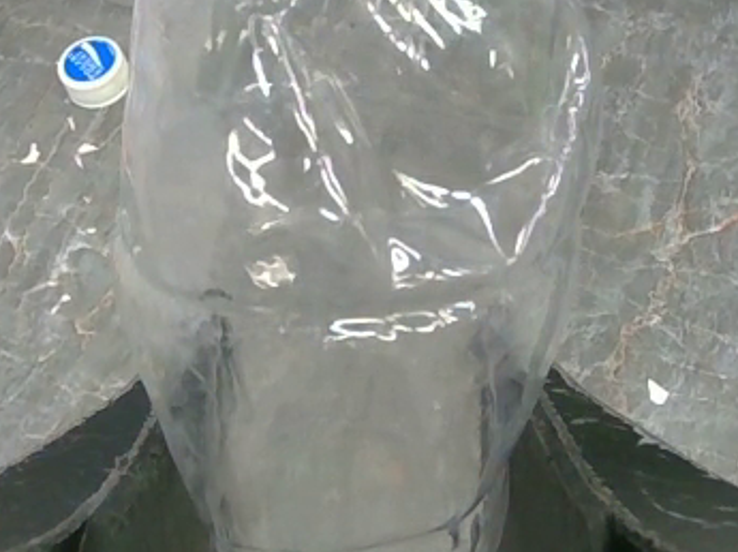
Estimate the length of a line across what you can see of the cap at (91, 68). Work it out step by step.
Physical size ≈ 3.2 cm
Opposite edges: (81, 41), (107, 105)
Size in the image = √((107 − 81)² + (105 − 41)²) = 69 px
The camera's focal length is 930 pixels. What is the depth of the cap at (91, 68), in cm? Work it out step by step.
Depth = focal length × physical size ÷ size in the image = 930 × 3.2 ÷ 69 = 43.1 cm
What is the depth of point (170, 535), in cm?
9.5
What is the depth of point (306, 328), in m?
0.082
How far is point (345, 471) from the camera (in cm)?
8.8
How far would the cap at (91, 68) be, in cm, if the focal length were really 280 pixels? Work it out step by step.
Depth = focal length × physical size ÷ size in the image = 280 × 3.2 ÷ 69 = 13.0 cm
